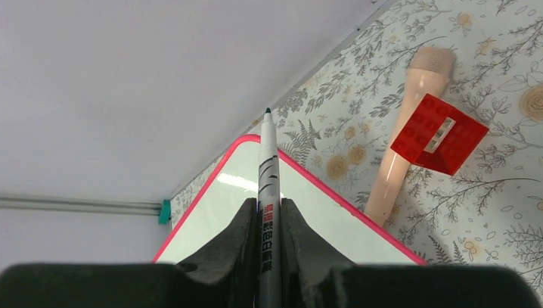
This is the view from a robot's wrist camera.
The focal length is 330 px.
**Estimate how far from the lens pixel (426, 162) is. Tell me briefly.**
34.2 cm from the camera.

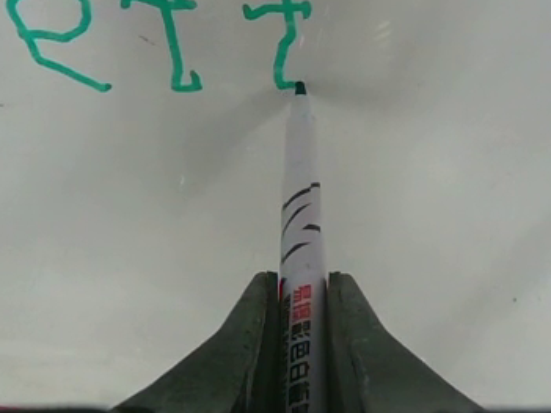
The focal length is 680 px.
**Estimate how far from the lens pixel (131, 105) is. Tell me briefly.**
19.5 cm from the camera.

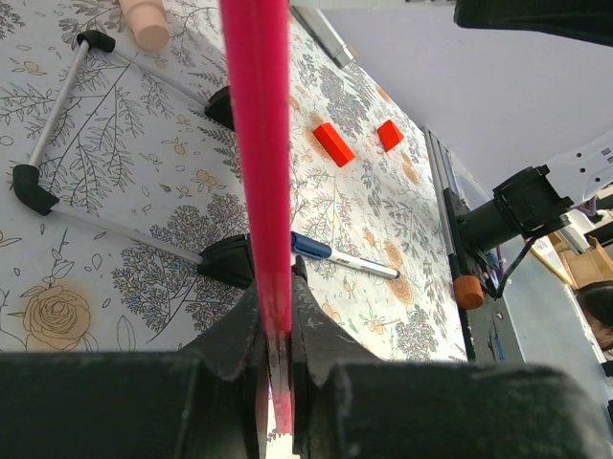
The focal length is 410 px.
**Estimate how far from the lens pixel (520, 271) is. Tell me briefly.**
77.9 cm from the camera.

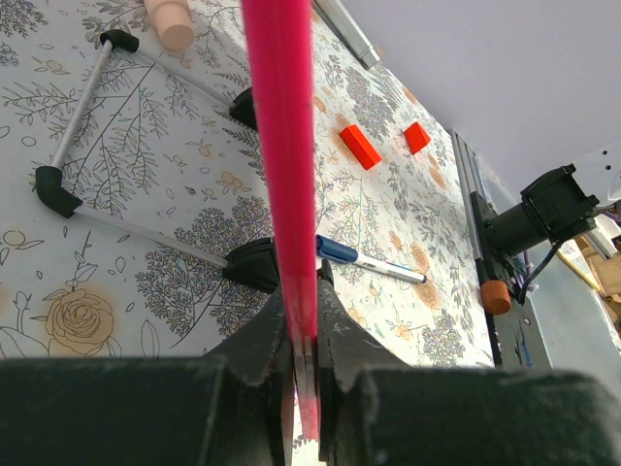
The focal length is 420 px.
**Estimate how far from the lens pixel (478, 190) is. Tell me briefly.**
73.0 cm from the camera.

